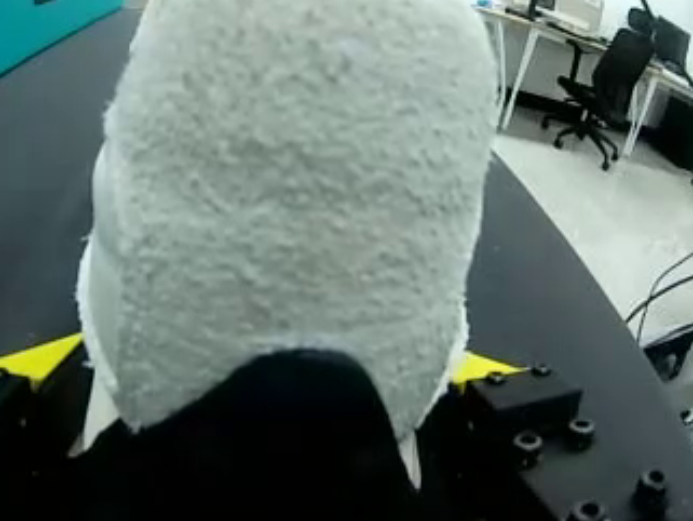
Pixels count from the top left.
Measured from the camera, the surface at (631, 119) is 318 centimetres away.
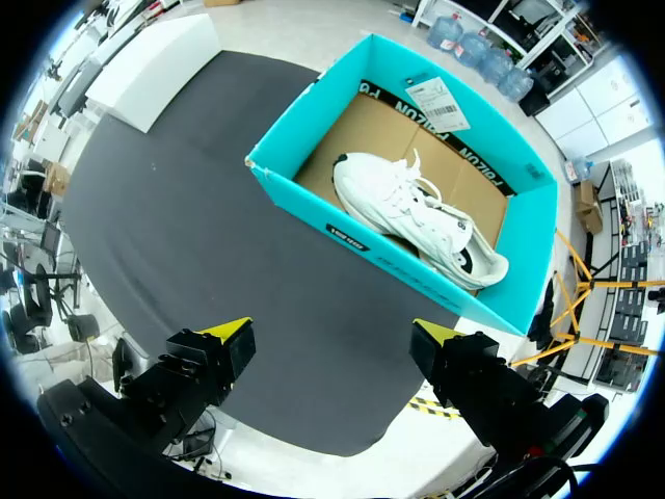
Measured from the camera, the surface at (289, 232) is 34 centimetres away.
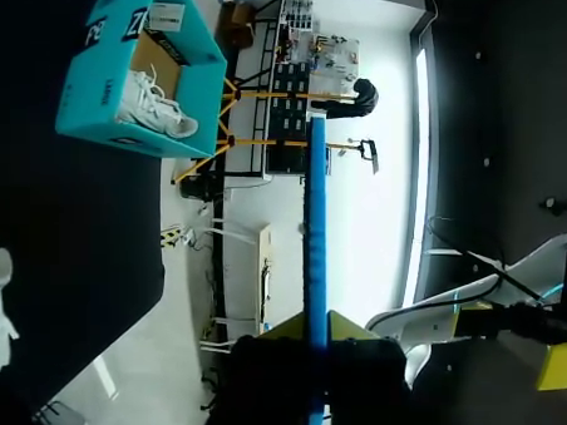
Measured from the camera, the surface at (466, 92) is 253 centimetres away.
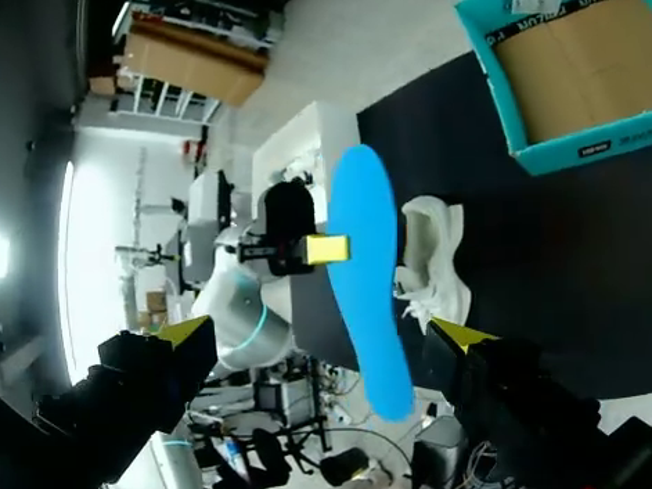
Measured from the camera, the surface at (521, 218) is 43 centimetres away.
